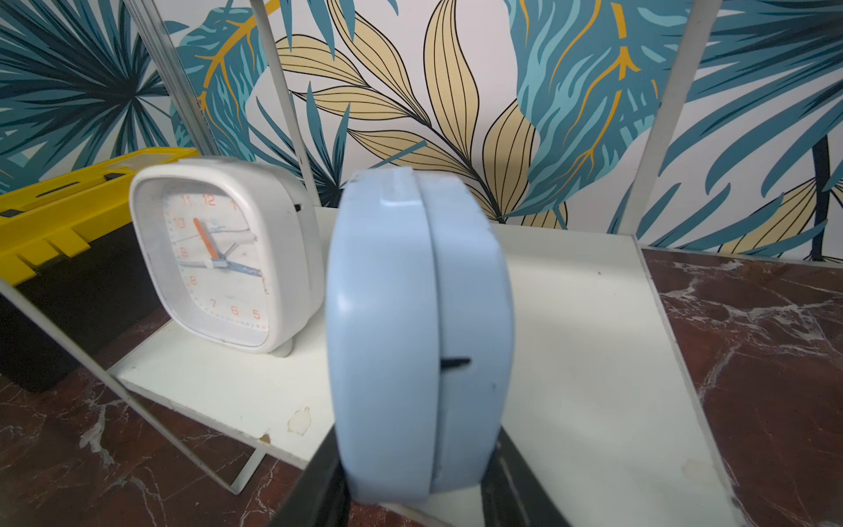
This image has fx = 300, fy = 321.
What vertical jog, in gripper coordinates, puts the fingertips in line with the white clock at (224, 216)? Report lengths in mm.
41mm up.

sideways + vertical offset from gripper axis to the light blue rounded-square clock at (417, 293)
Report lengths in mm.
0mm to the right; 56mm up.

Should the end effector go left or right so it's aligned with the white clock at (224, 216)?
Left.

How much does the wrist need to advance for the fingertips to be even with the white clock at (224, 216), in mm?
~74mm.

